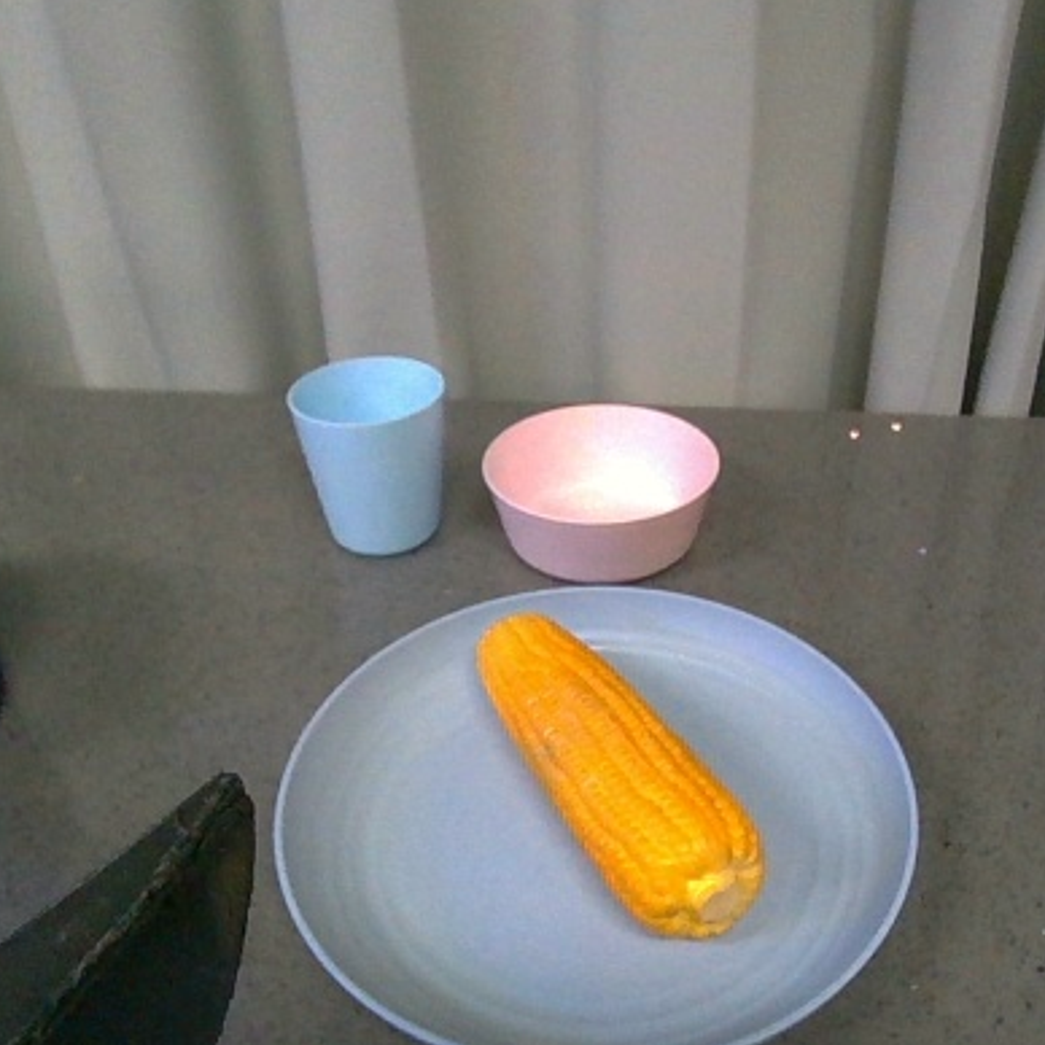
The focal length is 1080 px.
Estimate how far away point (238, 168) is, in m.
0.665
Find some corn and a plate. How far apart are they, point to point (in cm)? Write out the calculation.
Corn: at (661, 828), depth ≈ 34.0 cm
Plate: at (437, 884), depth ≈ 37.6 cm
Offset across the image ≈ 8.2 cm
Depth offset = 37.6 − 34.0 = 3.6 cm
Distance = √(offset across the image² + depth offset²) = √(8.2² + 3.6²) = 9.0 cm
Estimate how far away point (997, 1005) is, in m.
0.342
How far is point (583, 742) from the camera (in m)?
0.373
